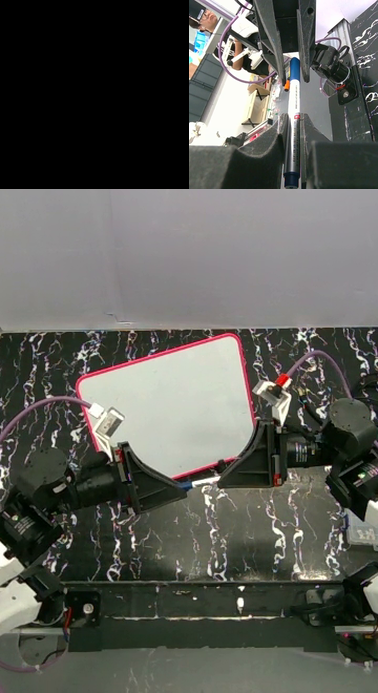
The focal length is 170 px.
Seen from the camera, the marker pen seen at column 294, row 98 lies at a depth of 15.0cm.
From point column 354, row 101 to the marker pen seen at column 294, row 98 it is 38.3cm.
Comparing how far point column 354, row 101 and point column 191, row 85 are from the camera, the nearer is point column 354, row 101.
A string stretched from point column 247, row 119 to point column 191, row 85 would measure 81.0cm.
Looking through the camera, point column 319, row 36 is about 79.4cm away.
